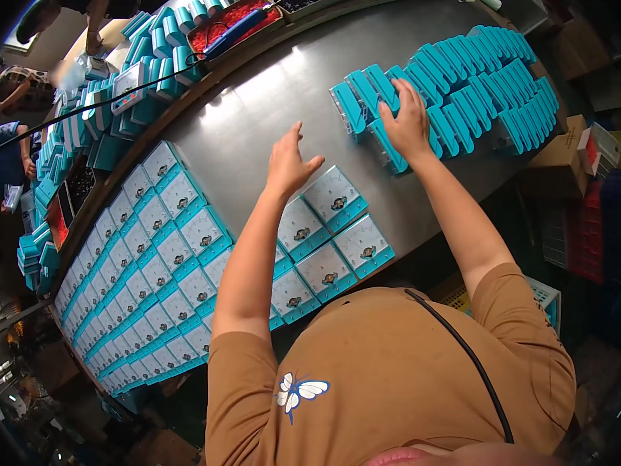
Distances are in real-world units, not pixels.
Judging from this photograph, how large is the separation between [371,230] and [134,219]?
0.65m

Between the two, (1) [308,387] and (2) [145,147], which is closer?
(1) [308,387]

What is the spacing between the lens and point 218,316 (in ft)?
0.98

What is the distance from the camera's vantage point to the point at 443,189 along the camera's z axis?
0.32 m

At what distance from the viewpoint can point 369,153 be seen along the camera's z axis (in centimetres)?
54.0

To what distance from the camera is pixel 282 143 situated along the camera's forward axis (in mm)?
390

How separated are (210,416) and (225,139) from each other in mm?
580

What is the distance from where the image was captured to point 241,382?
20.6 centimetres

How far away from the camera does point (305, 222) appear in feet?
1.70

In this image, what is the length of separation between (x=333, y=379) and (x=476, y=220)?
0.944 ft

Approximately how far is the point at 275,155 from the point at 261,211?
0.11 metres

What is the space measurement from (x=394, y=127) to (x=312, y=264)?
1.087 ft

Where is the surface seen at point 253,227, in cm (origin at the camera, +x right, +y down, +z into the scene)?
(-8.3, -0.8, 34.6)

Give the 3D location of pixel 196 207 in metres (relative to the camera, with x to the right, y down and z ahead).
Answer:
(-0.280, -0.063, 0.539)

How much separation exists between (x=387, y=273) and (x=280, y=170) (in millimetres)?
384

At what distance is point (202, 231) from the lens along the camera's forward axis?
1.766ft

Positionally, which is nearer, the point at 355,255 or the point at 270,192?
the point at 270,192

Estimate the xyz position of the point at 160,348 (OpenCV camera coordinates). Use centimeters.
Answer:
(-49.4, 37.3, 60.0)

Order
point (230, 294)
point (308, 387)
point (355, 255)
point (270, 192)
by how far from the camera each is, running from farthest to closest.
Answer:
point (355, 255) > point (270, 192) > point (230, 294) > point (308, 387)

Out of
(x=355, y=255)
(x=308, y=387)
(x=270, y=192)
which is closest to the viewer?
(x=308, y=387)

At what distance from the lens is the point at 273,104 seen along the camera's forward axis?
1.739ft

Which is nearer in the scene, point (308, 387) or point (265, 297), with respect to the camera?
point (308, 387)

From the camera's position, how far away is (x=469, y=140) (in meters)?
0.41
